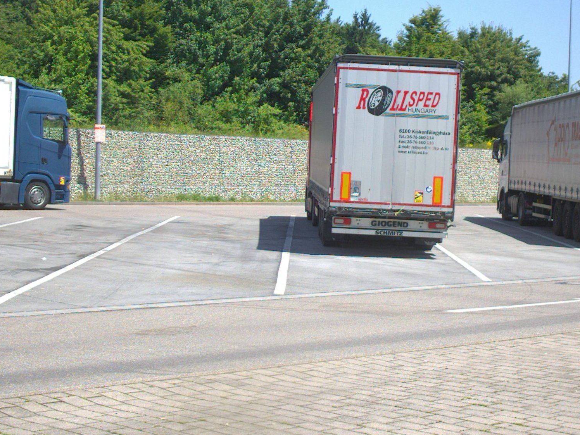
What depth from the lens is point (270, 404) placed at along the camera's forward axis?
27.7 feet

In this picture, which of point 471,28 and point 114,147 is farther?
point 471,28

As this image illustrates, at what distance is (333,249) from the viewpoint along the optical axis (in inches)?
1108

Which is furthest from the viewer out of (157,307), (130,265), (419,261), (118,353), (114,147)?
(114,147)

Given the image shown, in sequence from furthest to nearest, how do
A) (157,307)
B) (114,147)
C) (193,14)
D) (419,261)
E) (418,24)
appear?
(418,24), (193,14), (114,147), (419,261), (157,307)

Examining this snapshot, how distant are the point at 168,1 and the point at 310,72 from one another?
23.2 ft

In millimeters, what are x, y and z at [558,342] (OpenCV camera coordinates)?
(2430, 1119, 11980)

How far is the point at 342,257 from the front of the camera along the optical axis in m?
26.1

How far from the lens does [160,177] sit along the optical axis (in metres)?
50.6

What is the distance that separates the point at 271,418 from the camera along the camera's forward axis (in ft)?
26.5

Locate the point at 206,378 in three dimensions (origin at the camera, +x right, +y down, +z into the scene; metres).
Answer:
(-0.59, 1.12, 9.31)

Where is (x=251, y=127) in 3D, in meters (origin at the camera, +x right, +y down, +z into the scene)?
(-1.64, -3.85, 57.31)

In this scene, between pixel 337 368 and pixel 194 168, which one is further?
pixel 194 168

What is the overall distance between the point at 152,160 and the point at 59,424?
43.1 meters

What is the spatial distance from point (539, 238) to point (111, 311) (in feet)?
67.6

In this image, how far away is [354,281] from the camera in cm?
2135

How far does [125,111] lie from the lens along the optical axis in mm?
52501

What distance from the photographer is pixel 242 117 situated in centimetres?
5683

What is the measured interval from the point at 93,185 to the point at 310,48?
15445 millimetres

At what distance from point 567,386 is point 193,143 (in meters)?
43.1

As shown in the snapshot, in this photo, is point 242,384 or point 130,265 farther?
point 130,265

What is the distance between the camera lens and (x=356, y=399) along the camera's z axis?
28.7ft

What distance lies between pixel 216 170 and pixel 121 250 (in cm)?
2701
